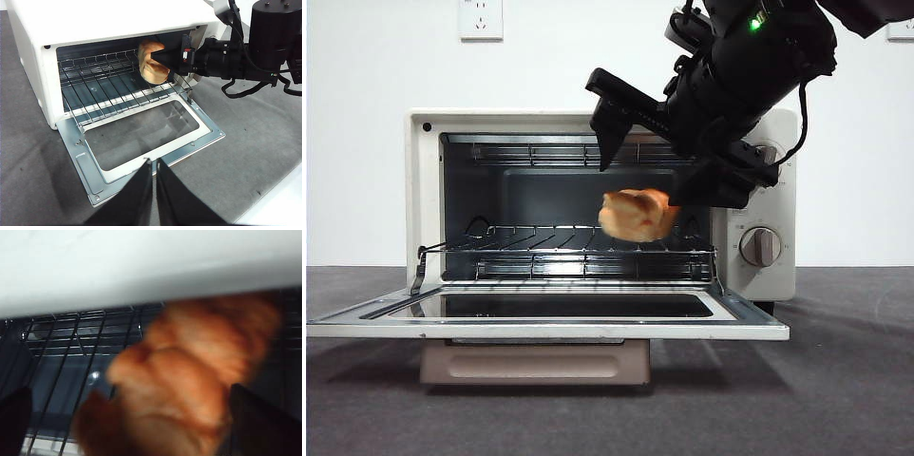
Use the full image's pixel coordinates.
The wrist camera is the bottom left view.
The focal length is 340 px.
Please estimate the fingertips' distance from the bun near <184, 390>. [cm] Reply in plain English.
2.1 centimetres.
